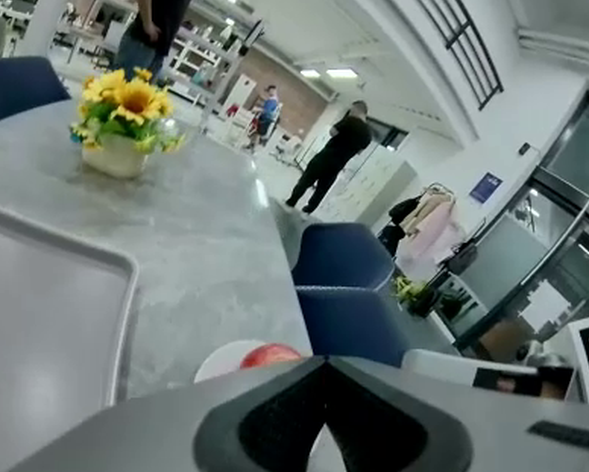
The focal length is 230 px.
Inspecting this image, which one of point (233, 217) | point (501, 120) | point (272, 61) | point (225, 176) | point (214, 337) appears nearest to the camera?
point (214, 337)

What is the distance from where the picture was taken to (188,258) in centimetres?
34.4

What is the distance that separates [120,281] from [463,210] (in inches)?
145.35

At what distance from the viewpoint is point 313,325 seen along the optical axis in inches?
17.29

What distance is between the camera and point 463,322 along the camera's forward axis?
2.58 metres

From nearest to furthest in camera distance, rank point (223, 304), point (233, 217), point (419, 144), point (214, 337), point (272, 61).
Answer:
point (214, 337), point (223, 304), point (233, 217), point (419, 144), point (272, 61)

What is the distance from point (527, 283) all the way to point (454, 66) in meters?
3.05

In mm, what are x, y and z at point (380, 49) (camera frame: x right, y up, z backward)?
(1109, 2631, -2566)

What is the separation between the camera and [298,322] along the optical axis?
0.37 m

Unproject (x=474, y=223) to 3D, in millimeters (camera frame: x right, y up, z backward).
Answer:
(2464, 199, -2596)

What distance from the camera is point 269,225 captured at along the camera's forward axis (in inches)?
23.32

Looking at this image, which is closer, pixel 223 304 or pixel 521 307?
pixel 223 304

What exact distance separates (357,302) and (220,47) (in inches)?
102.53

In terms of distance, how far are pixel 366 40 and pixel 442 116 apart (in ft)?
5.19

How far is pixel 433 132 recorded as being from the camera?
3671mm

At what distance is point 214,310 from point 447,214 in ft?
10.82

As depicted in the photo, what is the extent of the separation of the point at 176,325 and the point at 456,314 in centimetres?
363.7

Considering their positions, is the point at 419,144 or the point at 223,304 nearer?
the point at 223,304

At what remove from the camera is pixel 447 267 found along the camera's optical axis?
2.42 metres

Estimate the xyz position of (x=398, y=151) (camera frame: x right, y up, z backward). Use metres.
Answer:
(2.078, 1.769, -4.237)

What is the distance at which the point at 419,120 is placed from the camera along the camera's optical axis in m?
3.86

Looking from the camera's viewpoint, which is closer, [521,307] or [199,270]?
[199,270]

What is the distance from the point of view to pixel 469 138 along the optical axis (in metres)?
2.96
